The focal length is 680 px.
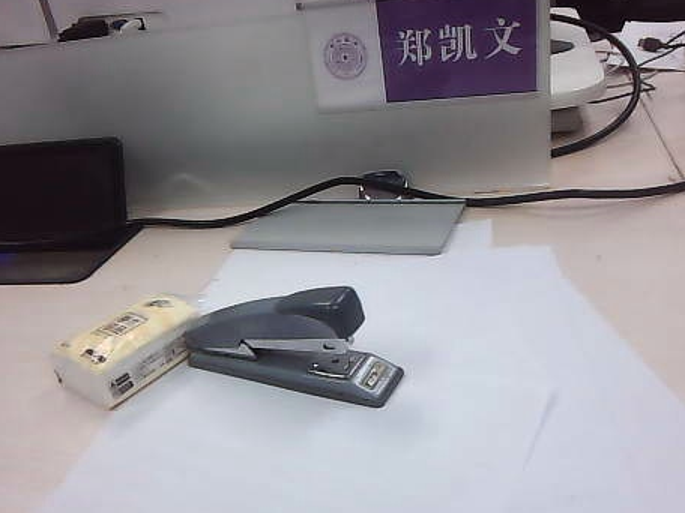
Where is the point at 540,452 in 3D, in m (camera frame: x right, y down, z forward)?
(0.092, 0.091, 0.315)

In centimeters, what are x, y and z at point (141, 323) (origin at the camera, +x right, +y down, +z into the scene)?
(-12.3, 4.1, 41.8)

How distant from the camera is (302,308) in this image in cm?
36.3

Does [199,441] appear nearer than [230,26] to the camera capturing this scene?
Yes

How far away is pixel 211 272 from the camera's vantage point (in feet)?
1.77

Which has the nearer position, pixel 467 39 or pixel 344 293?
pixel 344 293

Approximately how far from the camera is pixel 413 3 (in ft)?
1.74

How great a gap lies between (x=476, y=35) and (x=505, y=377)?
0.29 meters

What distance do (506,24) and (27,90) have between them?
44.2 cm

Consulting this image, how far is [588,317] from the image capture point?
0.41m

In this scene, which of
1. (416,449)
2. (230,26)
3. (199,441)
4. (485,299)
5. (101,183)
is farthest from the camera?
(101,183)

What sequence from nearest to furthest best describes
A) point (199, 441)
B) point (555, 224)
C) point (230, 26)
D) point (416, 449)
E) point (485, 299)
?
point (416, 449) < point (199, 441) < point (485, 299) < point (555, 224) < point (230, 26)

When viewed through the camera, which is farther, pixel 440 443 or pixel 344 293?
pixel 344 293

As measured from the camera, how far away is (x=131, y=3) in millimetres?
752

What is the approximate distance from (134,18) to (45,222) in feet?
0.83

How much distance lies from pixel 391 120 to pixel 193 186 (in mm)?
208

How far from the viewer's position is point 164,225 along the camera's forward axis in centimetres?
64.4

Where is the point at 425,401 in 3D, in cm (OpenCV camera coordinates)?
(4.4, 7.7, 35.9)

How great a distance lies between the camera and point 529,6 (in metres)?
0.52

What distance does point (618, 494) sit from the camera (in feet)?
0.94

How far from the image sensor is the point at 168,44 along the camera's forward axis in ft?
1.99

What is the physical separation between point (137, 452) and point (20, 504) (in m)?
0.06

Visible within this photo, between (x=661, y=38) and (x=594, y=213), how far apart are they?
0.59m
